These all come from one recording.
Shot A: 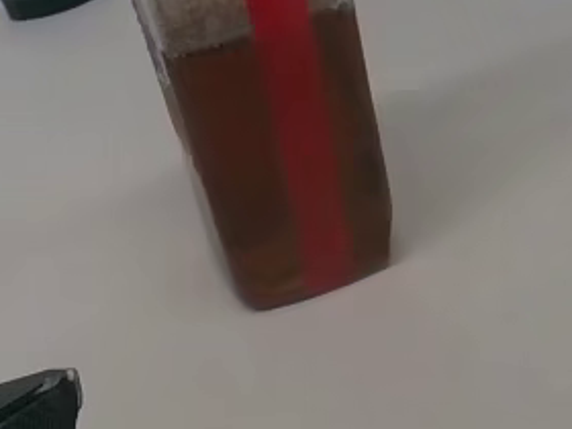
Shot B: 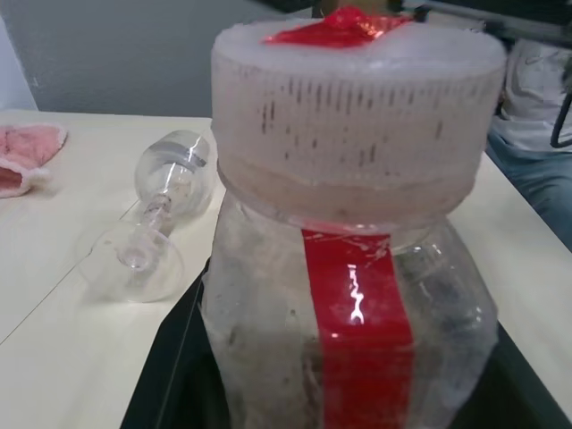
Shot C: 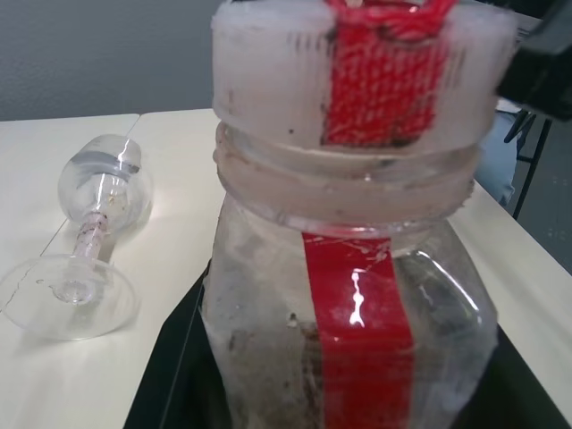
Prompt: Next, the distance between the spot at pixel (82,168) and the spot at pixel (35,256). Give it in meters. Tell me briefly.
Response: About 0.084 m.

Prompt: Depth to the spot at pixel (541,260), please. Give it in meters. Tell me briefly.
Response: About 0.267 m from the camera.

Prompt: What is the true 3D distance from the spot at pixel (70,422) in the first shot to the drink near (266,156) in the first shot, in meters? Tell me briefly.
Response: Approximately 0.089 m.

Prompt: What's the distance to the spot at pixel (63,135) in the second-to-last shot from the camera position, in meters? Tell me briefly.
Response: Roughly 0.503 m.

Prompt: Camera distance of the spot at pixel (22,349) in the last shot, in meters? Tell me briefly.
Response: The spot at pixel (22,349) in the last shot sits about 0.219 m away.

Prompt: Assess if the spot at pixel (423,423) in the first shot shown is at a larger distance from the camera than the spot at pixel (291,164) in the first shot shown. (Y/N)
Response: N

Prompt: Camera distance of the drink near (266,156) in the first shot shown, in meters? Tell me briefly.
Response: 0.175 m or so.

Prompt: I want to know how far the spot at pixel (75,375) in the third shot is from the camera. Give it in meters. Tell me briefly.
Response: 0.205 m or so.

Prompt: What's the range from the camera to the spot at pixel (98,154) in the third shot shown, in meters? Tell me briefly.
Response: It's roughly 0.285 m from the lens.

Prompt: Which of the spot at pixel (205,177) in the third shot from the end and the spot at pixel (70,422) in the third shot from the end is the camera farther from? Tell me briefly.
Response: I think the spot at pixel (205,177) in the third shot from the end.

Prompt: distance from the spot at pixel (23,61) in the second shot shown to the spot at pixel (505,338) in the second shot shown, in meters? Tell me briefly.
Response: Approximately 0.846 m.

